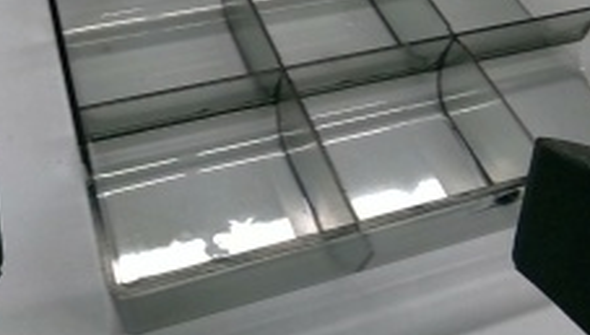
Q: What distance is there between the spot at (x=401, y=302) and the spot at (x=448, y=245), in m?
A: 0.020m
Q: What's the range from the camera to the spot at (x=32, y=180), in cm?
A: 16.1cm
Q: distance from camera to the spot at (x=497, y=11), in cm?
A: 23.3cm
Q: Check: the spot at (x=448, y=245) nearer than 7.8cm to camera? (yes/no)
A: no
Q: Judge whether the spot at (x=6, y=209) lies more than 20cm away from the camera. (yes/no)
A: no
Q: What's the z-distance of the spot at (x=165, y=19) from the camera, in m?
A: 0.202m
